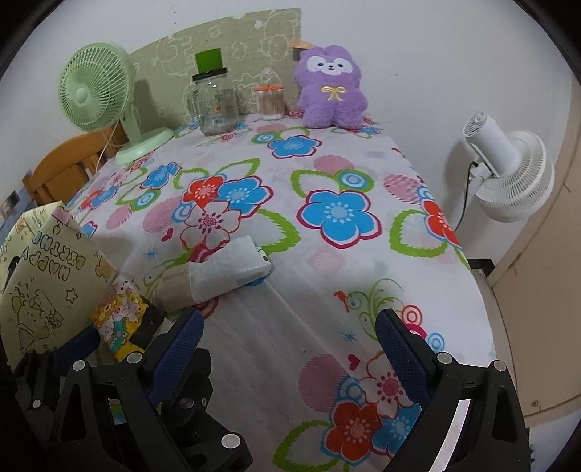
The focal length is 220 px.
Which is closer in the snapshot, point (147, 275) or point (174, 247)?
point (147, 275)

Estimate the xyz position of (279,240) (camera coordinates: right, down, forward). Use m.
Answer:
(-0.008, -0.007, 0.196)

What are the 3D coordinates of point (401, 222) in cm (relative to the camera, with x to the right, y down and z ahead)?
(11.3, -2.7, 20.2)

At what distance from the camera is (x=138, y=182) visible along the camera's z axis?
31.3 centimetres

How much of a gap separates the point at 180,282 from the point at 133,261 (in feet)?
0.29

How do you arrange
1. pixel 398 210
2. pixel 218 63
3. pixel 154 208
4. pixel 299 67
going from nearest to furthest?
pixel 398 210 < pixel 154 208 < pixel 218 63 < pixel 299 67

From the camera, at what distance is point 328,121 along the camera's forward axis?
1.202 feet

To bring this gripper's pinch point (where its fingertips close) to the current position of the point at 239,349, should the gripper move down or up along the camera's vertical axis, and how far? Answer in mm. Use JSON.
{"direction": "down", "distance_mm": 30}

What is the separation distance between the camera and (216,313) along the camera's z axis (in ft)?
0.50

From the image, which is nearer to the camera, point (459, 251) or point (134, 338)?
point (134, 338)

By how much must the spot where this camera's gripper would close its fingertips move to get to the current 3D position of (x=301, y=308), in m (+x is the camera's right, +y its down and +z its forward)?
(0.008, 0.005, 0.023)

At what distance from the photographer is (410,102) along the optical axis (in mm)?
425

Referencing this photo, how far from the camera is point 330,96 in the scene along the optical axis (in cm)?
33.9

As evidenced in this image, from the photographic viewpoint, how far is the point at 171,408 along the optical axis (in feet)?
0.22

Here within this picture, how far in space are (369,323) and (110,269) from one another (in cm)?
23.9

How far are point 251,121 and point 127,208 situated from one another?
13.04 inches

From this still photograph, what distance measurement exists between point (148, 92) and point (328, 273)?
673 millimetres

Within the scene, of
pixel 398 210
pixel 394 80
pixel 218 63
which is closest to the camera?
pixel 398 210

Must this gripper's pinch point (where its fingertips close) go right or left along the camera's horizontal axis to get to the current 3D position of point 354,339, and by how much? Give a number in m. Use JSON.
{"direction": "right", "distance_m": 0.042}

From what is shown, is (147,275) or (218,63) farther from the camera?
(218,63)

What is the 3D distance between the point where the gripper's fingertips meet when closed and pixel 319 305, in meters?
0.03

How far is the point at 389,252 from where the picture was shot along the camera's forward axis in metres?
0.18

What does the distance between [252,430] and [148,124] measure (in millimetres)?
741

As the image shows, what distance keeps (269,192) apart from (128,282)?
173 millimetres

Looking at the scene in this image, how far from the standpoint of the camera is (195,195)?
258mm

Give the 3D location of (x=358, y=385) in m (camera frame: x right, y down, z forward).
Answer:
(0.043, 0.083, 0.114)

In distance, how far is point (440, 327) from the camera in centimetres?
12.9
